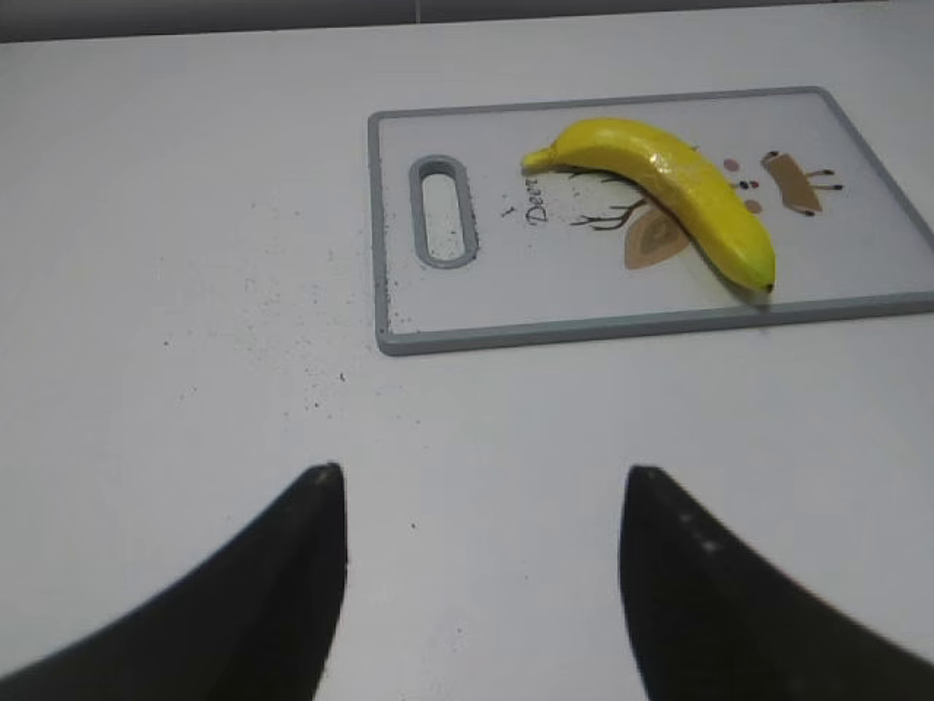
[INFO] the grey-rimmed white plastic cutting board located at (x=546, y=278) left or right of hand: right
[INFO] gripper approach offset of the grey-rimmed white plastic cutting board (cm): 33.5
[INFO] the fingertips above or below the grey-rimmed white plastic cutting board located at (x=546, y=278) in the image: below
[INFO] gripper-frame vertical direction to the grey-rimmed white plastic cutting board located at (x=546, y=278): down
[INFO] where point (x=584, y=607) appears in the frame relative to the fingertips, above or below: below
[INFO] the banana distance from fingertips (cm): 38.5
